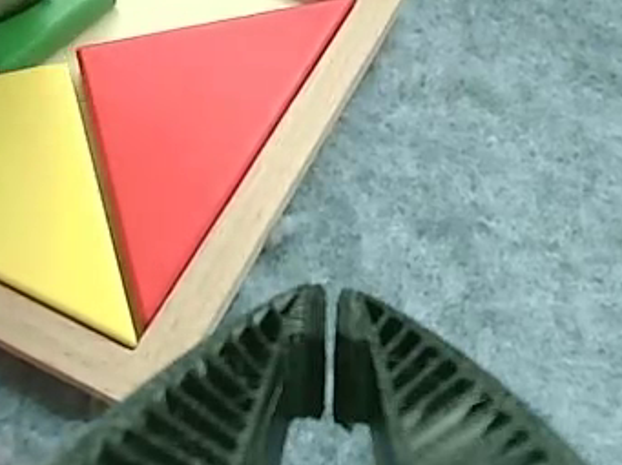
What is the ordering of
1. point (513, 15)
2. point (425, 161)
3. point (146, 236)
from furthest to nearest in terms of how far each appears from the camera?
point (513, 15) > point (425, 161) > point (146, 236)

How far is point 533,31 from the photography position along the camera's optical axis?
215mm

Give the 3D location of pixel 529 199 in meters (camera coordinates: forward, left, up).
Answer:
(0.195, -0.053, 0.008)

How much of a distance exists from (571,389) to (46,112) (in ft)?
0.42

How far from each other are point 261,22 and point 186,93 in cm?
2.7

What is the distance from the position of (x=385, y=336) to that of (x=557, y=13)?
14.0cm

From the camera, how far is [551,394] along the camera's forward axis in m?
0.18

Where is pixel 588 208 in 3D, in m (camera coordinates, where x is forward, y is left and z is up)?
(0.195, -0.067, 0.006)

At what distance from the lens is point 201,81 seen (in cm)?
18.9

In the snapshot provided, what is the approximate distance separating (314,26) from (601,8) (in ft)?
0.28

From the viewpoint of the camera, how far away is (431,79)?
20.7 centimetres

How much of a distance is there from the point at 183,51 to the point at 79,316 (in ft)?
0.21

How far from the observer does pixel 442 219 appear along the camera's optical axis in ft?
0.63

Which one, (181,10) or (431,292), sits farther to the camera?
(181,10)

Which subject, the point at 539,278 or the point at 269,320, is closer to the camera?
the point at 269,320

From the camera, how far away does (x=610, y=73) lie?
212 mm

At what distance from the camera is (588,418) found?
17.5 centimetres

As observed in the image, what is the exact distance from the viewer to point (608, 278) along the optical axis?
18.8 cm

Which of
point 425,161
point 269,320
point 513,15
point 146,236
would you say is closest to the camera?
point 269,320

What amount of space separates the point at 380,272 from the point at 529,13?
8.9 cm

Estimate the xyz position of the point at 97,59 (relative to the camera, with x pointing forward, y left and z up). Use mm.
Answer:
(189, 48, 40)

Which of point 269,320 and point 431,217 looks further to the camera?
point 431,217

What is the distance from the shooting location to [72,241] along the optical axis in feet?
0.56
